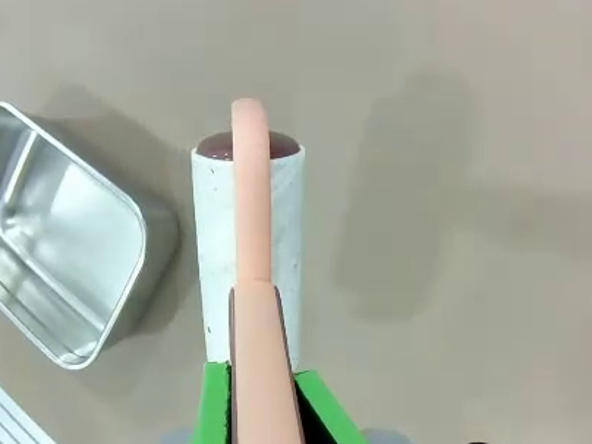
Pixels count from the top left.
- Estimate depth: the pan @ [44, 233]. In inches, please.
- 15.5 inches
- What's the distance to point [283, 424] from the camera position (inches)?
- 4.7 inches
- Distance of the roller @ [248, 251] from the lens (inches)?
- 6.8 inches
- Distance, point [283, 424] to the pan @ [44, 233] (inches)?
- 13.4 inches
